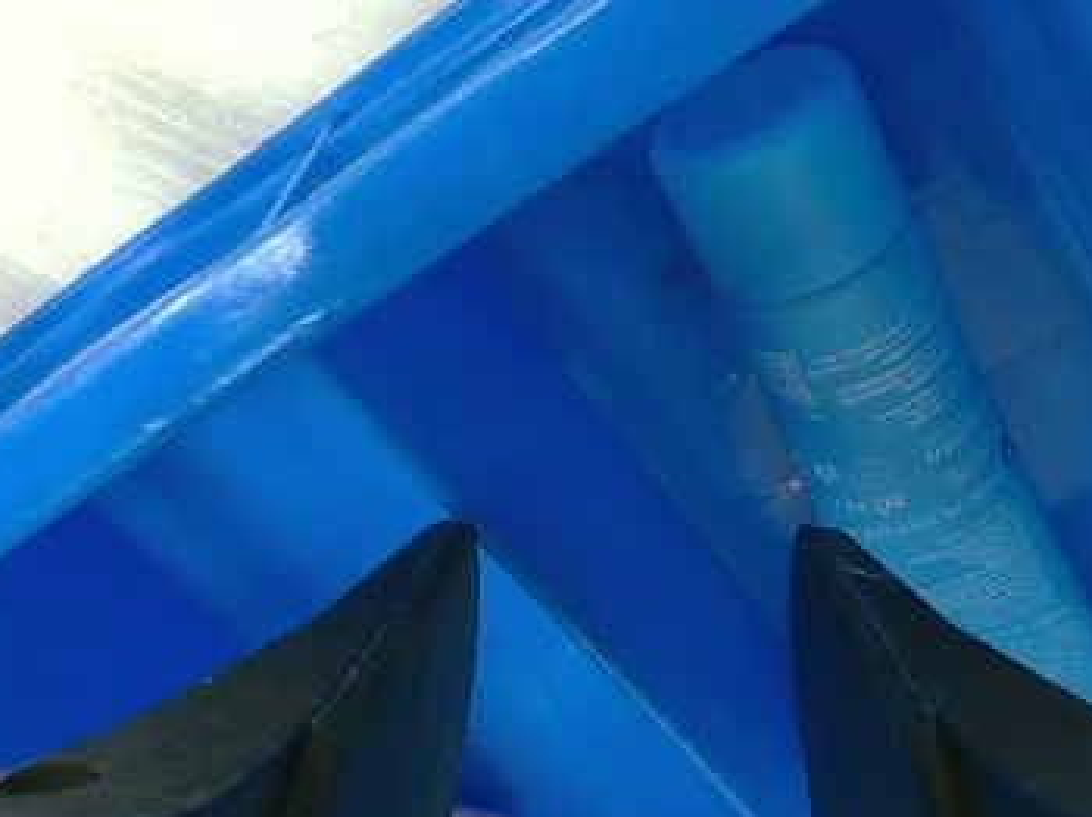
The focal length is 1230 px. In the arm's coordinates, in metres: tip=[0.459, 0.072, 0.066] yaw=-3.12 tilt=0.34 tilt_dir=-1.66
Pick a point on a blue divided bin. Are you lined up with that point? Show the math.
Blue divided bin: at (435, 307)
Spot straight below the gripper: (621, 338)
Error right in the image ≈ -0.027 m
Error up in the image ≈ 0.016 m
Image right, in the arm's axes = (cos(yaw), sin(yaw)) = (cos(-3.12), sin(-3.12)) = (-1.000, -0.022)
Image up, in the arm's axes = (-sin(yaw), cos(yaw)) = (0.022, -1.000)
Move = error right · image right + error up · image up = -0.027 · (-1.000, -0.022) + 0.016 · (0.022, -1.000) = (0.027, -0.015) m
New position = tip + move = (0.459, 0.072) + (0.027, -0.015) = (0.486, 0.057) m
Distance to move = √(0.027² + (-0.015)²) = 0.031 m
Lined up (within 0.02 m)? 0.031 ≥ 0.02, so no
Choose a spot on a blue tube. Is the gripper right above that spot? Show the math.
Blue tube: at (775, 173)
Spot straight below the gripper: (621, 338)
Error right in the image ≈ 0.019 m
Error up in the image ≈ 0.037 m
Image right, in the arm's axes = (cos(yaw), sin(yaw)) = (cos(-3.12), sin(-3.12)) = (-1.000, -0.022)
Image up, in the arm's axes = (-sin(yaw), cos(yaw)) = (0.022, -1.000)
Move = error right · image right + error up · image up = 0.019 · (-1.000, -0.022) + 0.037 · (0.022, -1.000) = (-0.018, -0.037) m
New position = tip + move = (0.459, 0.072) + (-0.018, -0.037) = (0.441, 0.035) m
Distance to move = √((-0.018)² + (-0.037)²) = 0.041 m
Lined up (within 0.02 m)? 0.041 ≥ 0.02, so no
